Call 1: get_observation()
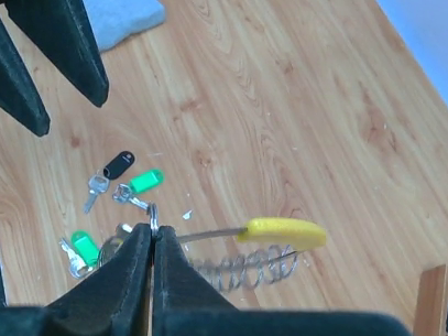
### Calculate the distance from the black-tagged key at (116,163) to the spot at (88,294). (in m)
Around 0.470 m.

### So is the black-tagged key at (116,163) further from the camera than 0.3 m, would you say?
Yes.

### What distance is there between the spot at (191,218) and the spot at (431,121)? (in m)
Around 0.431 m.

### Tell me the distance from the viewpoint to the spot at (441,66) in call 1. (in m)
Around 0.752 m.

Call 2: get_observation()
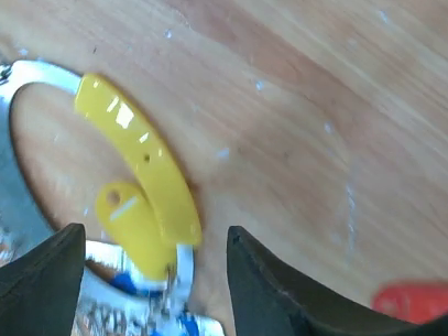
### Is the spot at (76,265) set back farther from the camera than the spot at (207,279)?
No.

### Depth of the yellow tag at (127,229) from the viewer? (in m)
Around 0.181 m.

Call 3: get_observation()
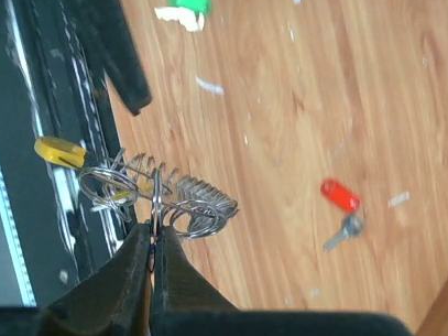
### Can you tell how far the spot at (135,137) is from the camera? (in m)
Around 0.468 m.

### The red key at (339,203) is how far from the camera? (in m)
Around 0.496 m.

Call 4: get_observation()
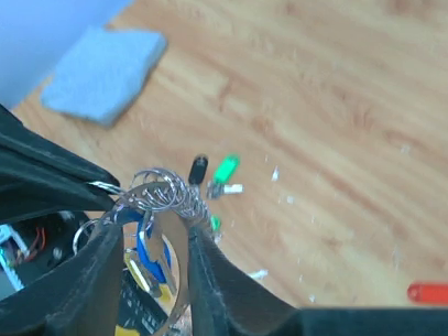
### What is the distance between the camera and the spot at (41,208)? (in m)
Around 0.189 m.

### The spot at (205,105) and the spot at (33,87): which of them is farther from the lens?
The spot at (33,87).

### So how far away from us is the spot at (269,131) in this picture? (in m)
Around 0.617 m.

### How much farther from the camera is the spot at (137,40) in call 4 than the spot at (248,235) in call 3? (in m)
0.258 m.

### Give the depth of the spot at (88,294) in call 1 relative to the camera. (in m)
Around 0.082 m.

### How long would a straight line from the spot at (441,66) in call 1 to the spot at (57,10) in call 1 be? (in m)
Around 0.730 m.

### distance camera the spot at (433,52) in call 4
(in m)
Around 0.616 m.

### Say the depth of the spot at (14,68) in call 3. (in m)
Around 0.445 m.

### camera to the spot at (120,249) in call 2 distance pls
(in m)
Around 0.190 m.

